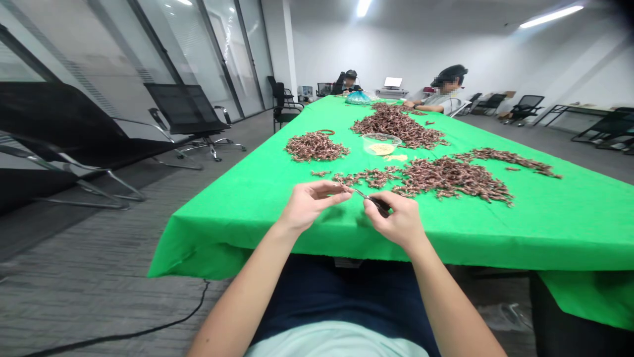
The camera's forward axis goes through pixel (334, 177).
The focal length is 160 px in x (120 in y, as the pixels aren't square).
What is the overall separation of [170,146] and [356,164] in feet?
7.958

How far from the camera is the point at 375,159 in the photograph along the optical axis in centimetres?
53.8

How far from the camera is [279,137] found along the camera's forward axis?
63.3 cm

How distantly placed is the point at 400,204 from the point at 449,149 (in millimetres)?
598

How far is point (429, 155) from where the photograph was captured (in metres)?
0.587

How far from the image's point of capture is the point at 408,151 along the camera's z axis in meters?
0.616

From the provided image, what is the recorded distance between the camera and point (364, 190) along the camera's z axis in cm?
38.7

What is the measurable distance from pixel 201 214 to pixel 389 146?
593 mm

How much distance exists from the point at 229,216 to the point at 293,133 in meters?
0.533

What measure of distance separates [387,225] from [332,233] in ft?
0.371

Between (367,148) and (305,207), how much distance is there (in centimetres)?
43.8

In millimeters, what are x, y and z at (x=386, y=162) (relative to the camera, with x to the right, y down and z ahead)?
(172, -64, 516)

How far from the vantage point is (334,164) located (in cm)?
48.5

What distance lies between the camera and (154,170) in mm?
1484

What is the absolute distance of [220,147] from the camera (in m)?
1.975

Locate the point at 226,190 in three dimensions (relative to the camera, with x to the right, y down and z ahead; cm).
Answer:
(-23.5, 3.7, 34.2)

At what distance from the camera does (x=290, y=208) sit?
0.816 feet

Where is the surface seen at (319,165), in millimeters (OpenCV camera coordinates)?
(-45, -48, 470)
